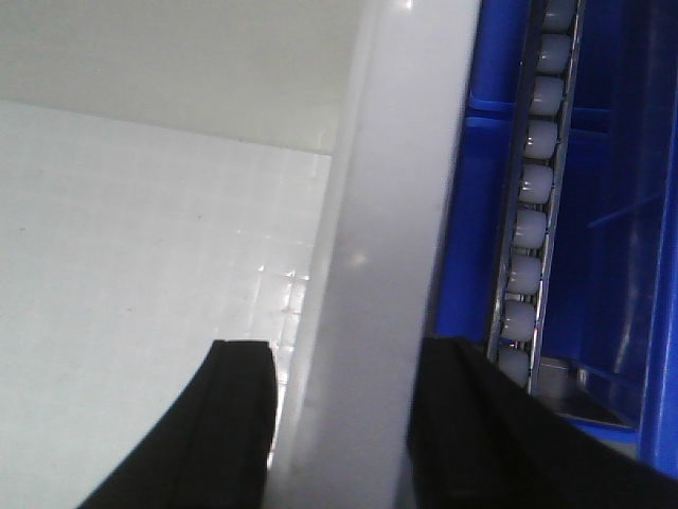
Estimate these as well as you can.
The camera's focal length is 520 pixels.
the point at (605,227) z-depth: 38.7 cm
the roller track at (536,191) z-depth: 37.7 cm
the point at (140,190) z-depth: 31.9 cm
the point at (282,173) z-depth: 31.6 cm
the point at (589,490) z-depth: 6.6 cm
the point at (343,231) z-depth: 9.4 cm
